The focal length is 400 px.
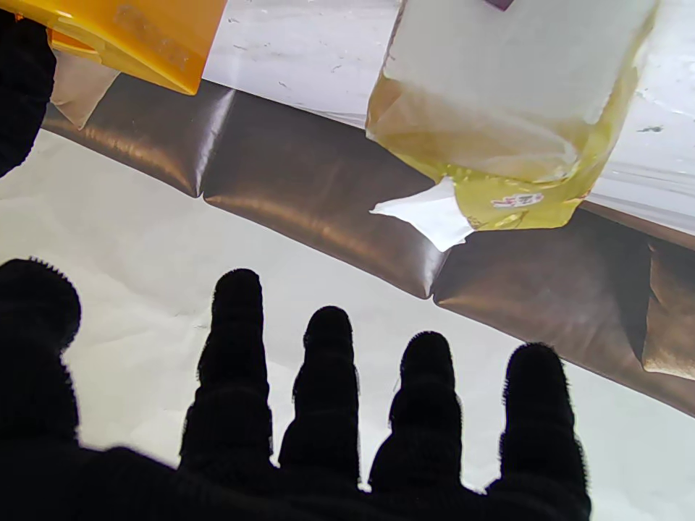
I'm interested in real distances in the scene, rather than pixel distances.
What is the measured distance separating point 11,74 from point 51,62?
16 millimetres

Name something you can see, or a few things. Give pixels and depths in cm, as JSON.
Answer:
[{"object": "pack", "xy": [502, 108], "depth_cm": 15.1}]

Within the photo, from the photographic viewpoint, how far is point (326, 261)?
58.6 cm

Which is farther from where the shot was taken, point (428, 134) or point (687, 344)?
point (687, 344)

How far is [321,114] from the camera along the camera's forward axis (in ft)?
1.874

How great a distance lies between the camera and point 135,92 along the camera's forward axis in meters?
0.639

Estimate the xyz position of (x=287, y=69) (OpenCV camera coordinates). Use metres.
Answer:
(-0.062, -0.194, 0.401)

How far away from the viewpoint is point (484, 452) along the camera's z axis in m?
0.554

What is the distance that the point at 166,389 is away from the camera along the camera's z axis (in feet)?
2.041

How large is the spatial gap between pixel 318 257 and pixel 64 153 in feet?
1.641

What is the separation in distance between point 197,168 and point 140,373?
1.163 feet

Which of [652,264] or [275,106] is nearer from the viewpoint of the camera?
[652,264]

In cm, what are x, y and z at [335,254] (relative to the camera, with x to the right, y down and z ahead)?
(-1.9, -0.9, 58.0)

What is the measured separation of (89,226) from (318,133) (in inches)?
16.88

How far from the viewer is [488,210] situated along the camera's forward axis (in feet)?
0.599

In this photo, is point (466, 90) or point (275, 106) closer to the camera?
point (466, 90)

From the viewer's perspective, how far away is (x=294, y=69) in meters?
0.392

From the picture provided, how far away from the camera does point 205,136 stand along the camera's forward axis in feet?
2.023
